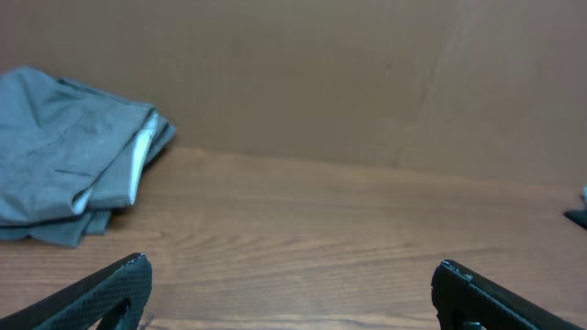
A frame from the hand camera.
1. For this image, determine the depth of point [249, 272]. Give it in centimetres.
Somewhere near 35.6 cm.
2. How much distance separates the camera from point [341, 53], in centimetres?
Around 54.6 cm.
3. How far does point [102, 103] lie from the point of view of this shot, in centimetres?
About 47.4 cm.
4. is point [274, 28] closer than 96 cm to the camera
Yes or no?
Yes.
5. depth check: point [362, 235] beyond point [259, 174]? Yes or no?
No.
